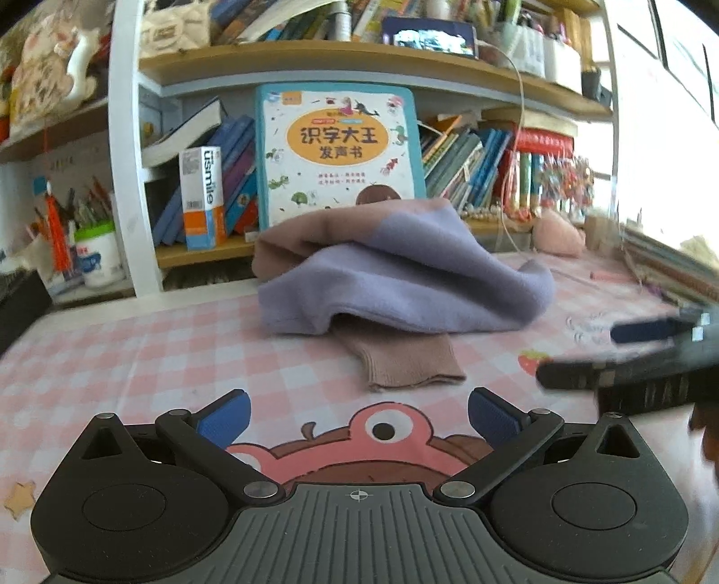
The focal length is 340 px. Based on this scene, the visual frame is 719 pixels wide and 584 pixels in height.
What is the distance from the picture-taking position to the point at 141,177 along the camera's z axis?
35.0cm

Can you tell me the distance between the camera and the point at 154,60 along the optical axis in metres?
0.289

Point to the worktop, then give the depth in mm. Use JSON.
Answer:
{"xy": [135, 351], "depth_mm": 273}

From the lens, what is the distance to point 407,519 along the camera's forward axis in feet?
0.168

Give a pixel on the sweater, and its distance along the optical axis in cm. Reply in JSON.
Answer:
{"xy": [405, 274], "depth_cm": 30.8}

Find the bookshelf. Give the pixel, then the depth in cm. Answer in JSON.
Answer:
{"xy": [360, 63], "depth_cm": 42.6}

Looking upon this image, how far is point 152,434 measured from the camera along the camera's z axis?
0.262 ft

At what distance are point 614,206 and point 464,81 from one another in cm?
44.3

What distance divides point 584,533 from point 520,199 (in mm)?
695

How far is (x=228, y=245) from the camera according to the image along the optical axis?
1.453ft

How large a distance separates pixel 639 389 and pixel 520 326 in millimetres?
199

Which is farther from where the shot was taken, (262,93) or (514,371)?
(262,93)

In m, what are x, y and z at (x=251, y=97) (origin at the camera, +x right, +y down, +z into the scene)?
(-0.197, -0.386, 0.499)

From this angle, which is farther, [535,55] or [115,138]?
[535,55]

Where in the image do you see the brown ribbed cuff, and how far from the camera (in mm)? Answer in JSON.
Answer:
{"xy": [405, 360], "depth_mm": 249}

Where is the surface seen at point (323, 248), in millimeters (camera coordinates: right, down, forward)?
(-39, -64, 345)

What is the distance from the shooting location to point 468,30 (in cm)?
38.3

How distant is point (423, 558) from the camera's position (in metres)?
0.042

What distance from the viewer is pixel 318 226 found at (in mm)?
335

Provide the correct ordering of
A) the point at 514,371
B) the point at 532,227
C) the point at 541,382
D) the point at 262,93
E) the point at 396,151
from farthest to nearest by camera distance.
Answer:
the point at 532,227, the point at 396,151, the point at 262,93, the point at 514,371, the point at 541,382

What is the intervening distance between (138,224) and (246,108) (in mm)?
308
